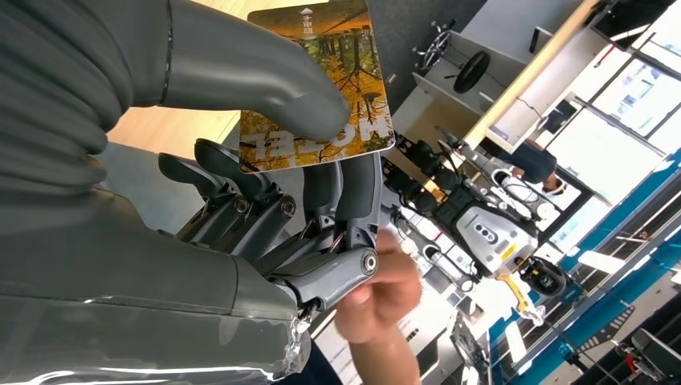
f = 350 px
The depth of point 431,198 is 1.68 metres.
